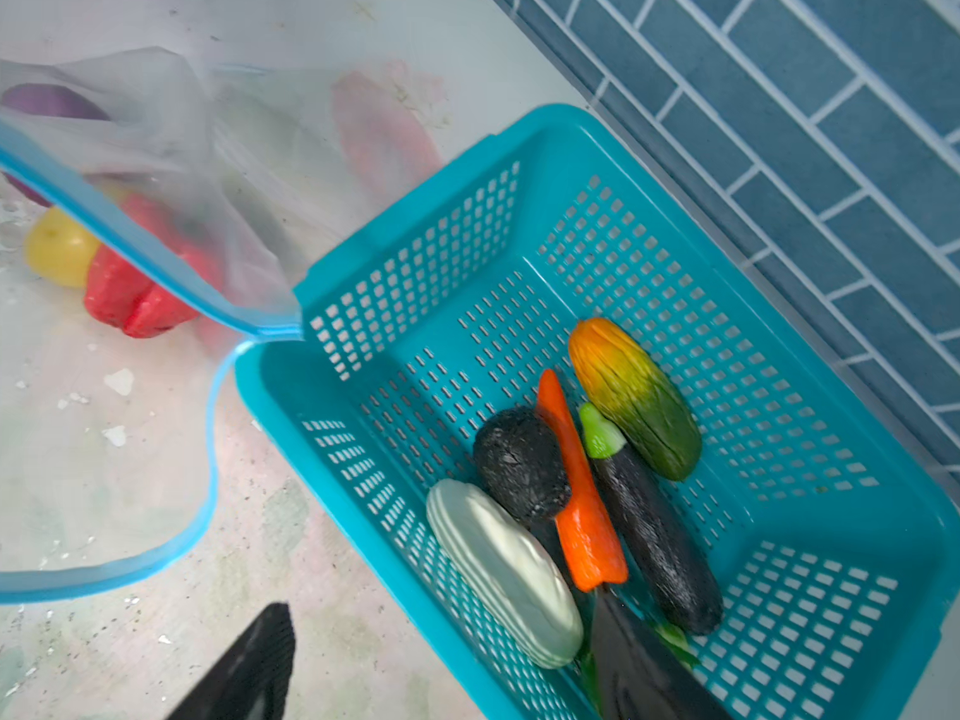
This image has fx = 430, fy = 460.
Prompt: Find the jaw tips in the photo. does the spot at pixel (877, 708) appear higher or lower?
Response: Lower.

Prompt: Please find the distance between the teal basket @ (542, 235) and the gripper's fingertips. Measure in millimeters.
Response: 300 mm.

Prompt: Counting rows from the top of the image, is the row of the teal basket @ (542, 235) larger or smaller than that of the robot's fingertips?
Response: Smaller.

